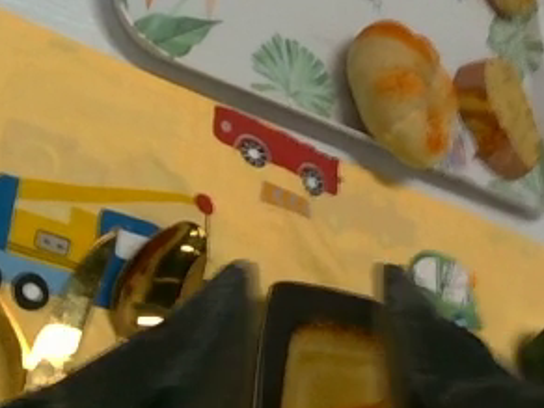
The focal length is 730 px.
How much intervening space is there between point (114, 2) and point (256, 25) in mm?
107

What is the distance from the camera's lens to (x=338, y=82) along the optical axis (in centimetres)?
52.4

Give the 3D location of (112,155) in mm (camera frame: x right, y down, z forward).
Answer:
(-84, -26, 401)

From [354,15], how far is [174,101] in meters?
0.191

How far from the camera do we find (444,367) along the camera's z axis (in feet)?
0.288

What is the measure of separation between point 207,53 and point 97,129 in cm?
9.7

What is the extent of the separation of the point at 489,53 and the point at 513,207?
0.492 ft

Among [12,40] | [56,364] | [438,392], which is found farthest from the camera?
[12,40]

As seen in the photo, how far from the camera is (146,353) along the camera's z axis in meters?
0.097

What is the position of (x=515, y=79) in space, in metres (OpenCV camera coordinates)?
(0.217, -0.112, 0.635)

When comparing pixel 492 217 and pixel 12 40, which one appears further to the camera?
pixel 492 217

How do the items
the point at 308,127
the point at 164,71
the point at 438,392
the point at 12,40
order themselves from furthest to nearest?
the point at 308,127, the point at 164,71, the point at 12,40, the point at 438,392

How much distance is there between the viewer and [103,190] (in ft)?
1.284

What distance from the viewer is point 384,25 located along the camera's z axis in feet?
1.668

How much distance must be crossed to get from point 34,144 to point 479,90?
0.373 meters

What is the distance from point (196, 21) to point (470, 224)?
0.272 m

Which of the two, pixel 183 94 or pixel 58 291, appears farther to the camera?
pixel 183 94

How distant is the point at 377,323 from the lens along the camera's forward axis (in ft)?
1.483

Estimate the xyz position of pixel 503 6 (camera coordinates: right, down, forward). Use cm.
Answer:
(22.5, -19.2, 69.0)

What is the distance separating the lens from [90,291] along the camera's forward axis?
37.0cm

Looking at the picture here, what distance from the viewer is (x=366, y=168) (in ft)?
1.710

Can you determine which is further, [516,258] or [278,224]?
[516,258]

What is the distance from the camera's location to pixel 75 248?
1.223 ft
